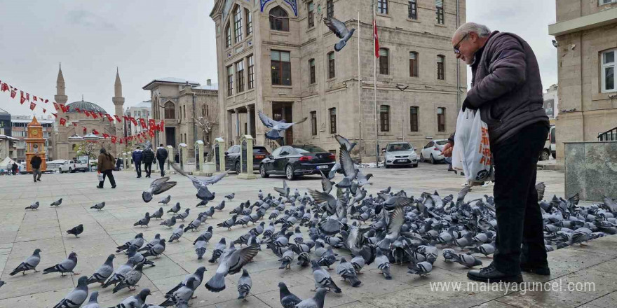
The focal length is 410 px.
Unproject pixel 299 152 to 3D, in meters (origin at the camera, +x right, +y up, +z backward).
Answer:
(-0.40, 0.04, -17.73)

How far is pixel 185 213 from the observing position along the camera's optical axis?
716 centimetres

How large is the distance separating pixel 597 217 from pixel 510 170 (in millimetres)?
3399

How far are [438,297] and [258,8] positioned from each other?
3215 cm

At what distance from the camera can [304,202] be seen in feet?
27.7

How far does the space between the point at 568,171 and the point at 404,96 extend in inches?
928

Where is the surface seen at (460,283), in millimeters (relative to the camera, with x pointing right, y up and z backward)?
(1231, -1050, -3348)

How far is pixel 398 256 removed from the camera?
402 cm

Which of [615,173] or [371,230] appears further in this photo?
[615,173]

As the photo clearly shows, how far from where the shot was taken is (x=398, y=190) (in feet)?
36.8

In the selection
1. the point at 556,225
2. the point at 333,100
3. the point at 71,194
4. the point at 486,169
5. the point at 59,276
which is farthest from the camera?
the point at 333,100

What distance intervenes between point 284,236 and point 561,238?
307cm

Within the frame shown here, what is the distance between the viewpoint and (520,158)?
10.1 ft

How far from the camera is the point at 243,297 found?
10.5 feet

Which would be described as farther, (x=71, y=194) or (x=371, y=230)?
(x=71, y=194)

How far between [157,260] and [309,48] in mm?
29725

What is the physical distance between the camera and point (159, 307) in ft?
9.07

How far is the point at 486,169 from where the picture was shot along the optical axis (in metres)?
3.15

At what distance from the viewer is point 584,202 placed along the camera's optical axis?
302 inches

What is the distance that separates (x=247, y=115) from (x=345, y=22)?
16205 mm

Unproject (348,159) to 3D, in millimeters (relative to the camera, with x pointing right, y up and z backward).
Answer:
(692, -90, -7121)

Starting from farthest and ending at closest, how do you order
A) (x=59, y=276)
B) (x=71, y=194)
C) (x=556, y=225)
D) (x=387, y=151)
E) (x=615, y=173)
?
1. (x=387, y=151)
2. (x=71, y=194)
3. (x=615, y=173)
4. (x=556, y=225)
5. (x=59, y=276)

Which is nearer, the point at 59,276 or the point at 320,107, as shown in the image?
the point at 59,276
